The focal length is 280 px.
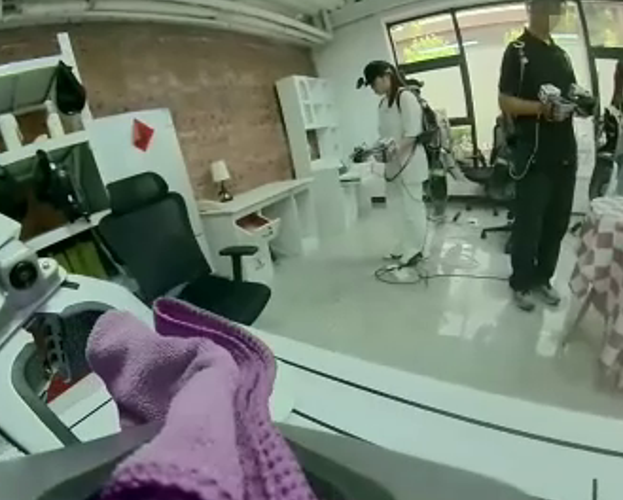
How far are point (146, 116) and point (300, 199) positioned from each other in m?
1.958

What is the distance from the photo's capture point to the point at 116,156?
52.89 inches

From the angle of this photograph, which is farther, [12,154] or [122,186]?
[122,186]

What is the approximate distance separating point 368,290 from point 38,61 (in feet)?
8.510

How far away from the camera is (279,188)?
3.036 metres

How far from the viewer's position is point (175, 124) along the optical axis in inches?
92.89

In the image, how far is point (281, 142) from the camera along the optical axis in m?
3.765

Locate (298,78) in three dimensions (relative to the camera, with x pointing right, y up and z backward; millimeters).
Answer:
(-65, 2155, -3465)

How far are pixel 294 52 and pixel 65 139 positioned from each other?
3880mm

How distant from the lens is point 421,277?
2377 mm

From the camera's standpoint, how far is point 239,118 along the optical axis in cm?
308.7

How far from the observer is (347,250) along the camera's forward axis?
314.8cm

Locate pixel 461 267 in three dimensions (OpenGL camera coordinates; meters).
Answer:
(1.245, -0.127, -2.418)

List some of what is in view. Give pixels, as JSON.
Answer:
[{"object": "bunched purple cloth", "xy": [188, 482]}]

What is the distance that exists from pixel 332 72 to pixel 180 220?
4027mm

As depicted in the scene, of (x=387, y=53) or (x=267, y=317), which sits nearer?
(x=267, y=317)

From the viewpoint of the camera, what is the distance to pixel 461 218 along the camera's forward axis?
3.513m

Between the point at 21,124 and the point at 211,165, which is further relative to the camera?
the point at 211,165
